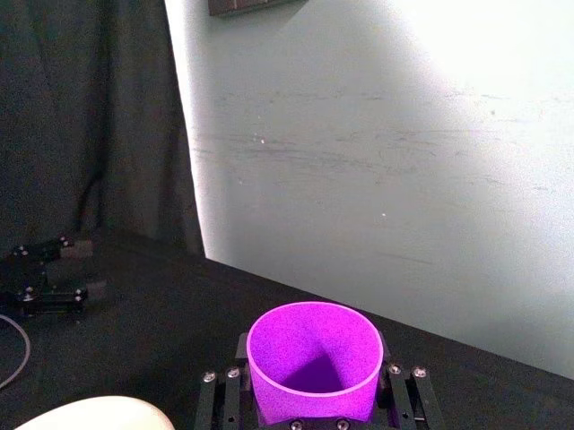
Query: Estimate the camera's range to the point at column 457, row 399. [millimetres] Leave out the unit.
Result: 343
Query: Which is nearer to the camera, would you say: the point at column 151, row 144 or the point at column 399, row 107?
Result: point at column 399, row 107
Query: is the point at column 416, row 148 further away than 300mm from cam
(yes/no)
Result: yes
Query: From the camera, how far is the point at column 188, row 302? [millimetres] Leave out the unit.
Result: 524
